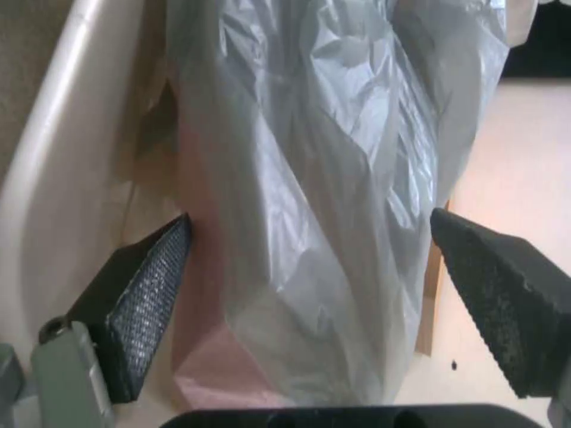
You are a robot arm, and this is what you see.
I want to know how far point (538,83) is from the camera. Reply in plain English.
In this image, the depth of point (538,83) is roughly 589 mm.

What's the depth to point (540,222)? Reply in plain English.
The distance from the camera to point (540,222) comes out to 512 mm.

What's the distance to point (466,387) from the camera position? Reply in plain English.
Point (466,387) has a depth from the camera of 487 mm.

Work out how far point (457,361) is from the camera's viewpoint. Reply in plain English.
In camera coordinates, point (457,361) has a depth of 504 mm.

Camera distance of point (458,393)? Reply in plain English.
In this image, the depth of point (458,393) is roughly 489 mm.

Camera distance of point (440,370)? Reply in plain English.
Point (440,370) has a depth from the camera of 510 mm.

